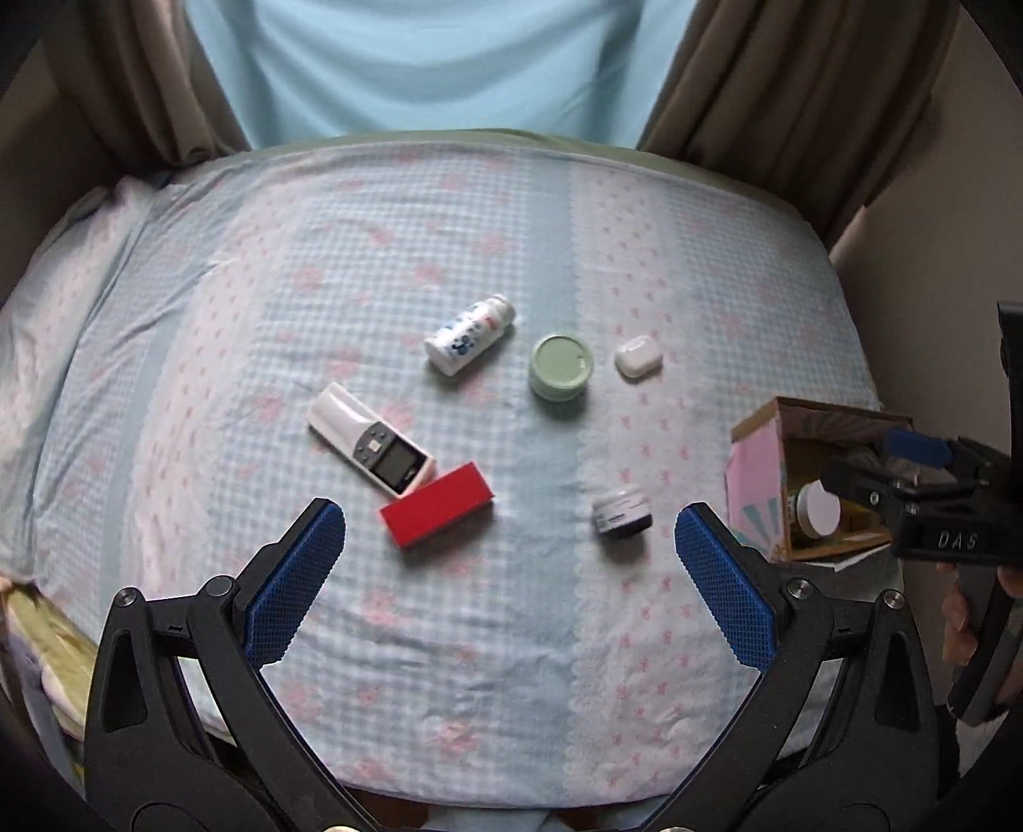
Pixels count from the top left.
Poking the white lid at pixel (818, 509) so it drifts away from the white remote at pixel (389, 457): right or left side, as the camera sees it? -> Left
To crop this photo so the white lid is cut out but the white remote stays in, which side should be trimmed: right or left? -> Right
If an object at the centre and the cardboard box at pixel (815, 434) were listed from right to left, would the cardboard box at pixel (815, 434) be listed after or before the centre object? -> Before
